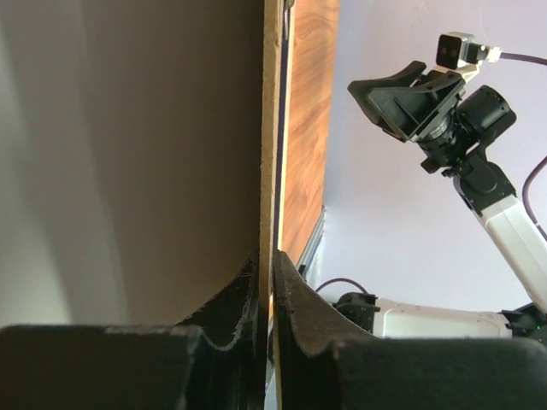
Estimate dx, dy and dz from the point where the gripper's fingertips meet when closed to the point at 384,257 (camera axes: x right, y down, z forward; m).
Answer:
(0.273, 0.110, 0.756)

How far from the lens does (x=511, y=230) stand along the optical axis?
52.4 centimetres

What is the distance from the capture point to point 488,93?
0.502 metres

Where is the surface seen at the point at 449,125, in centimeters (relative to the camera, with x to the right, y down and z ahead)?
(24.1, -10.9, 50.4)

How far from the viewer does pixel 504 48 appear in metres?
0.629

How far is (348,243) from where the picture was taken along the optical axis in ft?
3.013

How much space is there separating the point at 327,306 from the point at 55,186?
0.122 m

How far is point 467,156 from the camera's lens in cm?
51.6

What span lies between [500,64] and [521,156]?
7.09 inches

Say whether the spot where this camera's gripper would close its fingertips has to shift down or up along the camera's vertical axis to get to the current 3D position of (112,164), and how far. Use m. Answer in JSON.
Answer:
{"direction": "up", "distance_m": 0.038}

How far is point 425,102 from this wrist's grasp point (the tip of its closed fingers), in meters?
0.398

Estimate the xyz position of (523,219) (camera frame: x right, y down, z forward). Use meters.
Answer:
(0.353, 0.021, 0.518)

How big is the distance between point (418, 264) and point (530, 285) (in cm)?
35.2

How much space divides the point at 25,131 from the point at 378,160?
73.2 centimetres

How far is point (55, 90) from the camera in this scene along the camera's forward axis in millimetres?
140

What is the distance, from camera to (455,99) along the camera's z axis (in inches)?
18.33

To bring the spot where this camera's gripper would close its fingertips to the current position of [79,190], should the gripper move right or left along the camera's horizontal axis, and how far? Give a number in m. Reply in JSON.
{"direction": "left", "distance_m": 0.082}

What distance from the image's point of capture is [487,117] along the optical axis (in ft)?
1.632

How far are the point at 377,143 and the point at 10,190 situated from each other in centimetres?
72.3

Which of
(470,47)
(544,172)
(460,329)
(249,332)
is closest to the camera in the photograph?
(249,332)

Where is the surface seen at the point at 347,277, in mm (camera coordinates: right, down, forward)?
(194, 190, 971)

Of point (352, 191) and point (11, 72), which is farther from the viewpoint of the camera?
point (352, 191)

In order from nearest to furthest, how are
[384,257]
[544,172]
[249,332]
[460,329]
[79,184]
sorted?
[249,332]
[79,184]
[460,329]
[544,172]
[384,257]

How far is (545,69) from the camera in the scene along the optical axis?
0.624 meters

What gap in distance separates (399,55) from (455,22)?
10.2 cm

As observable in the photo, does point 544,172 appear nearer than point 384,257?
Yes

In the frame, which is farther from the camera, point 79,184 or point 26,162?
point 79,184
